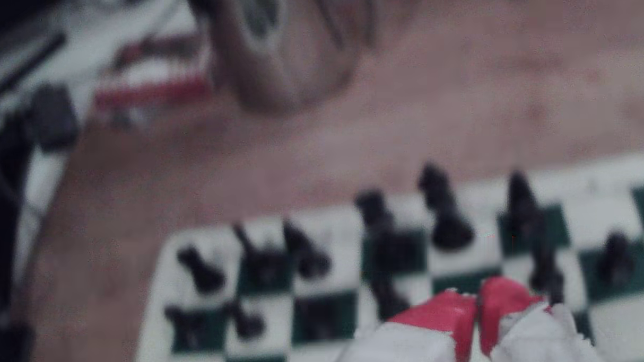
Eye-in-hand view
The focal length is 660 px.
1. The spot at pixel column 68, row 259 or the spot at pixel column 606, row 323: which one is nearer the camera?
The spot at pixel column 606, row 323.
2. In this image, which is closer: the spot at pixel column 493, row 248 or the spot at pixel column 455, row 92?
The spot at pixel column 493, row 248.
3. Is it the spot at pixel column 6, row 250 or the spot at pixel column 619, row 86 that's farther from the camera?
The spot at pixel column 6, row 250.
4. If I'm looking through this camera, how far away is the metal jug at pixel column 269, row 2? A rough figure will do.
Roughly 15 inches.
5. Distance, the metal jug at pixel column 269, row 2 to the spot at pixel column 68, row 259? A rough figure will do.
Roughly 9 inches.
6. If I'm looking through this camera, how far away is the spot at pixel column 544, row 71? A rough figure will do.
Roughly 15 inches.
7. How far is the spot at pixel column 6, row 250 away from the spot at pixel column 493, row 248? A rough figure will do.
Roughly 14 inches.
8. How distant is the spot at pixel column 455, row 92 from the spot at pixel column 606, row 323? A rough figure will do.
Roughly 7 inches.
